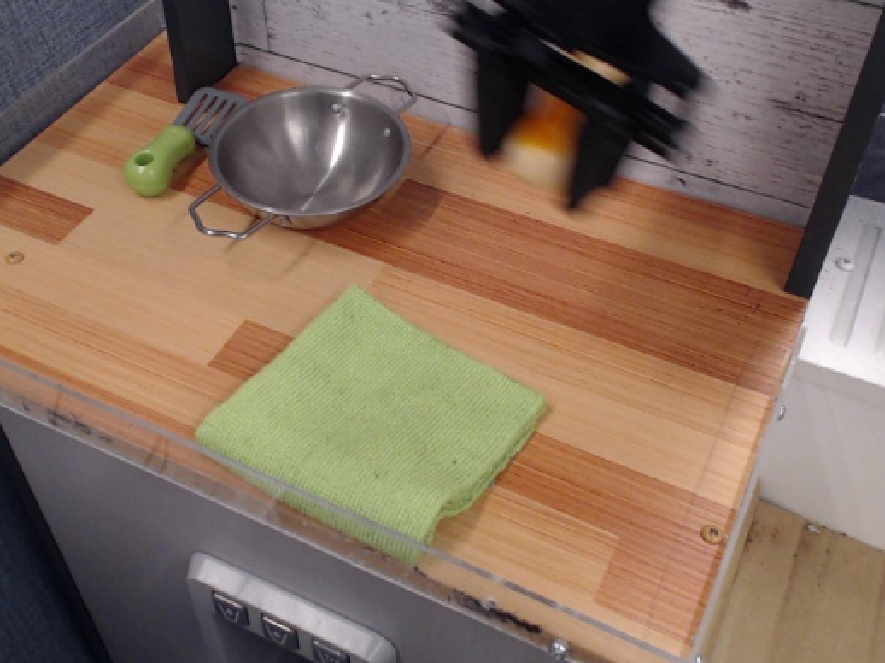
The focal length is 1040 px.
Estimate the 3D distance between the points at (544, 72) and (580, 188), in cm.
4.3
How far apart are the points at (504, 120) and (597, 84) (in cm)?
4.5
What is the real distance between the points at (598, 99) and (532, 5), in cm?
4.0
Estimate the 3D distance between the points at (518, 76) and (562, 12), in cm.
4.2
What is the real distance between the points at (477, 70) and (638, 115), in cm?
6.5
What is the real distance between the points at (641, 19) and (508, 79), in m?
0.052
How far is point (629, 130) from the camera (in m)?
0.354
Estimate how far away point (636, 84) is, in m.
0.349
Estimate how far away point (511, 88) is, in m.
0.384
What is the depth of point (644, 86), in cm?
34.9
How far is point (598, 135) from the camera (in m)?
0.353
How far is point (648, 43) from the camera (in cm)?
34.8
